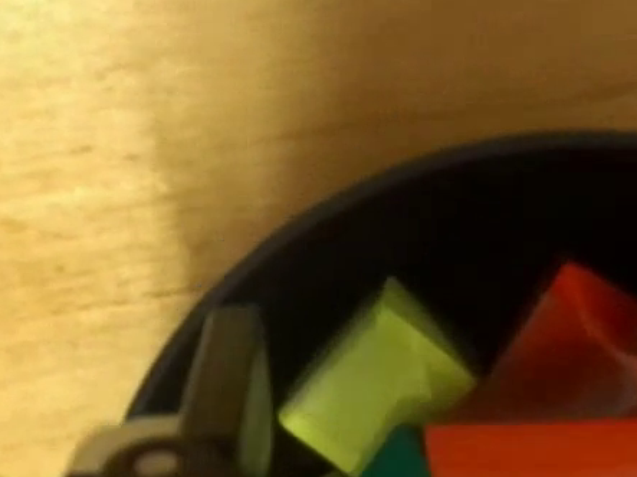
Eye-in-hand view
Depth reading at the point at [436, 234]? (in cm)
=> 23.3 centimetres.
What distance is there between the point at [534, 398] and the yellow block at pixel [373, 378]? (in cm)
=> 3.3 centimetres.
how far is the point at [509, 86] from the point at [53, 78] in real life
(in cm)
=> 10.2 centimetres.
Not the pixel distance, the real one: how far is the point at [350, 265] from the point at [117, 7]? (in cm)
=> 7.6 centimetres.
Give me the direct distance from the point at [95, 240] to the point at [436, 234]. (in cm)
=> 8.0 centimetres.
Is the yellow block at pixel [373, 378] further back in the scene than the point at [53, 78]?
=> No.
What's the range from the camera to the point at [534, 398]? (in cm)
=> 20.4 centimetres.
